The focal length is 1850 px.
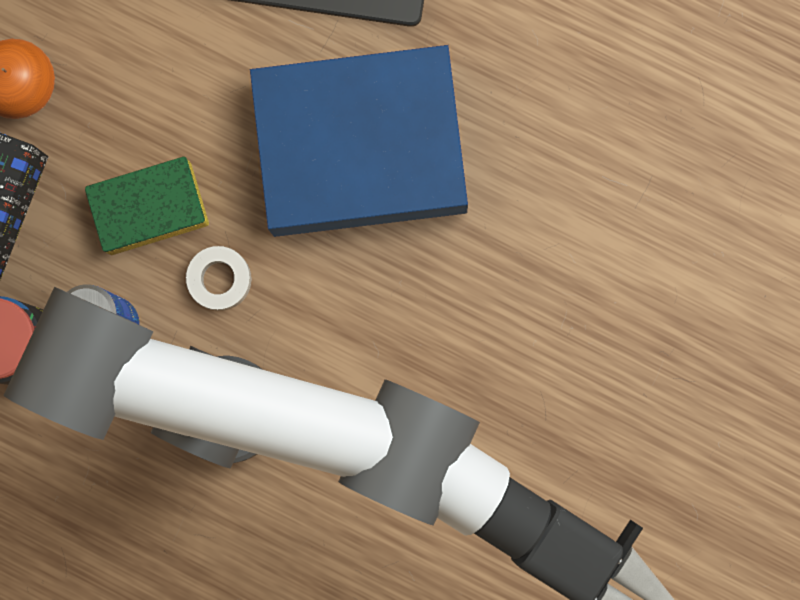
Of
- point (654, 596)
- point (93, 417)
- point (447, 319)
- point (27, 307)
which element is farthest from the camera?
point (447, 319)

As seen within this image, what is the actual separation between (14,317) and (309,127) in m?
0.320

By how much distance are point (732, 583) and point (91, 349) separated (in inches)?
29.14

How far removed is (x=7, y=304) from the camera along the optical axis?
1.622 meters

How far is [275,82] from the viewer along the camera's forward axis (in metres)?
1.709

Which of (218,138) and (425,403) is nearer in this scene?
(425,403)

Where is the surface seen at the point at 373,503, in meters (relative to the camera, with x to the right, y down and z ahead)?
(-0.025, 0.192, 1.741)

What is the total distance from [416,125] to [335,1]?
16.0 cm

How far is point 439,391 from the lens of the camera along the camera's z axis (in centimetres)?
174.8

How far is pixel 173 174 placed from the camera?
173.4 cm

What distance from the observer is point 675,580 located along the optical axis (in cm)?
172.9

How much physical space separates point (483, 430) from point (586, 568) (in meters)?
0.389

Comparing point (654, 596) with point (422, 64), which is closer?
point (654, 596)

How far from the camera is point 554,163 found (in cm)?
176.3

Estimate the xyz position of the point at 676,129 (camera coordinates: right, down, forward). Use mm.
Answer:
(264, -162, 1763)

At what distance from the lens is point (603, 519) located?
1735mm

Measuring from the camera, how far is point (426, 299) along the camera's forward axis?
175.5 centimetres

